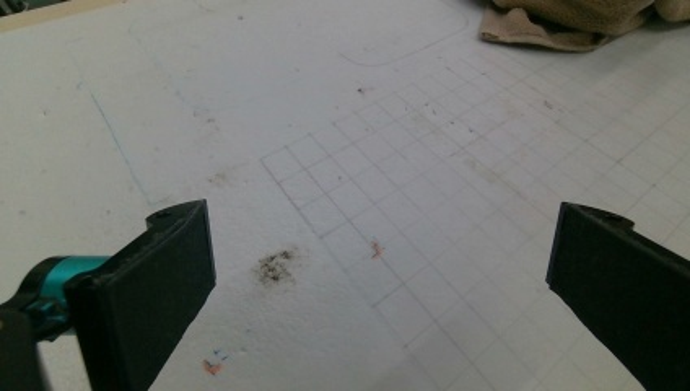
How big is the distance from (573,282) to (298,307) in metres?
0.121

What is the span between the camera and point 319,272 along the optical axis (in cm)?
18.3

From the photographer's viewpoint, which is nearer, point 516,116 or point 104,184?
point 104,184

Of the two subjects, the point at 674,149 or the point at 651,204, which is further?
the point at 674,149

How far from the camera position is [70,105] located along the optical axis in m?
0.257

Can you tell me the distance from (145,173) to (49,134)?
0.274 ft

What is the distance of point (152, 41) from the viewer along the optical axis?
0.308 meters

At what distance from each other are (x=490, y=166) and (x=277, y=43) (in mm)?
211

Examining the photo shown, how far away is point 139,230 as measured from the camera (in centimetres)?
19.4

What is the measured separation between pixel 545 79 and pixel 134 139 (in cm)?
32.2

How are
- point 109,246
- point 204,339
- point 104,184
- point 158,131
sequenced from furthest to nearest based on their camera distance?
point 158,131, point 104,184, point 109,246, point 204,339

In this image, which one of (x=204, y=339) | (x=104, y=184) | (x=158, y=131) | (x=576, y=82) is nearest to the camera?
(x=204, y=339)

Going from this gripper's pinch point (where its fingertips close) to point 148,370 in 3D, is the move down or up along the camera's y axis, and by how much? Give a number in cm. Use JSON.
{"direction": "down", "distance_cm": 2.7}

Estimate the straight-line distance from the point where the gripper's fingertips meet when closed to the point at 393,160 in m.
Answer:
0.125

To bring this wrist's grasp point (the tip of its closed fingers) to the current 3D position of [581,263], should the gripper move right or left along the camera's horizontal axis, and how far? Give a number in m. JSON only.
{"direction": "right", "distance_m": 0.046}

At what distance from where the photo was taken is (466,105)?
269mm

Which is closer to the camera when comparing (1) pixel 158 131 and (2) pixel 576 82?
(1) pixel 158 131

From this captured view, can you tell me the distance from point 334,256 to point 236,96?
152mm

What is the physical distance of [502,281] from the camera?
183mm

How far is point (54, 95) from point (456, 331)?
0.320 metres

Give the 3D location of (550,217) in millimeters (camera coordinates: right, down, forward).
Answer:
(123, 14, 209)

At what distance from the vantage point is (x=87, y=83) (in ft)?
0.890

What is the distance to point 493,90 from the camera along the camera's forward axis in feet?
0.920

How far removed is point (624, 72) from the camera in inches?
11.96

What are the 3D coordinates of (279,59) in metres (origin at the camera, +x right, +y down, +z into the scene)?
(-0.054, -0.114, 0.297)

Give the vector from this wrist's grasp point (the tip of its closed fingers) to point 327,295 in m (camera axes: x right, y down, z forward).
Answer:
(-0.018, 0.044, 0.063)

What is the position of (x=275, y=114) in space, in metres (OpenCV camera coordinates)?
(-0.049, -0.058, 0.255)
